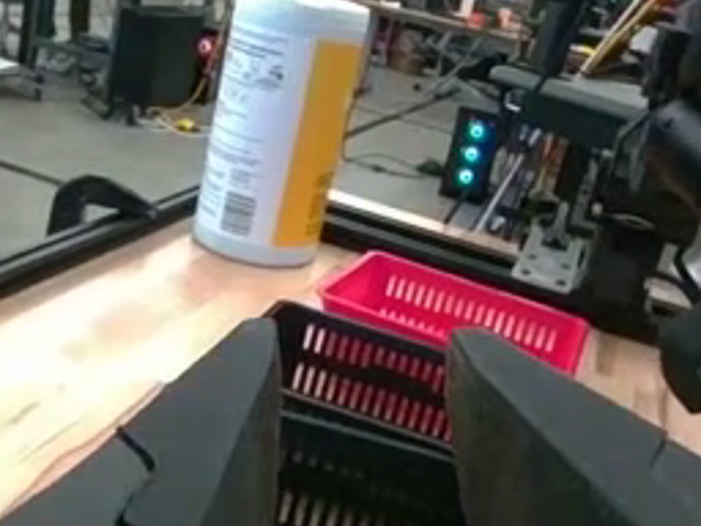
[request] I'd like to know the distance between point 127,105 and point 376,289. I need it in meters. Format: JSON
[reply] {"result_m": 3.27}
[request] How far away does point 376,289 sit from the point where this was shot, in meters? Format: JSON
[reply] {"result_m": 0.61}
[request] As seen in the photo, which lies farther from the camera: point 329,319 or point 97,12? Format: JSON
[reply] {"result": "point 97,12"}
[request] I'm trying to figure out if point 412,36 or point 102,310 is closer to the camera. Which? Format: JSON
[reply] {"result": "point 102,310"}
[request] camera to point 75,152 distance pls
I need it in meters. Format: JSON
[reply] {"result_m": 3.00}
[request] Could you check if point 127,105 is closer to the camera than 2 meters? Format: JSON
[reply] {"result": false}
